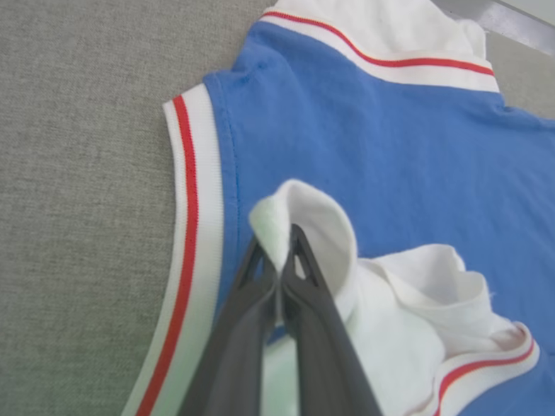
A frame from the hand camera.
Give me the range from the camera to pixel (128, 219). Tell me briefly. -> Pixel (128, 219) appears at a camera distance of 12.9 cm.
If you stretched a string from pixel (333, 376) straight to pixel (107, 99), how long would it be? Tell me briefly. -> The Euclidean distance from pixel (333, 376) to pixel (107, 99) measures 13.9 cm.
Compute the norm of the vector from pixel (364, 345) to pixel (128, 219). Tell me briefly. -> The distance separating pixel (364, 345) and pixel (128, 219) is roughly 9.9 cm.
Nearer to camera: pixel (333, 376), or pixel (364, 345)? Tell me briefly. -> Of pixel (333, 376) and pixel (364, 345), the one in front from the camera's view is pixel (333, 376).
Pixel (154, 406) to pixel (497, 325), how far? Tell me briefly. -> Measured point to point, pixel (154, 406) and pixel (497, 325) are 13.8 cm apart.
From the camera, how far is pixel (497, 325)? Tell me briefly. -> The distance between the lens and pixel (497, 325) is 14.4 cm.
